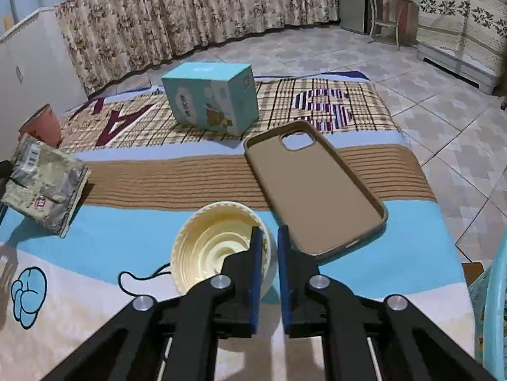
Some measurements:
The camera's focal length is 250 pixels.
Taking depth into account, what's the distance between the cream paper cup at (218,247) and the light blue box at (212,98), in inches?
=> 7.0
Jaw opening for the light blue box, in inches?
=> 3.2
Pick the farther one: the cream paper cup or the brown phone case.
=> brown phone case
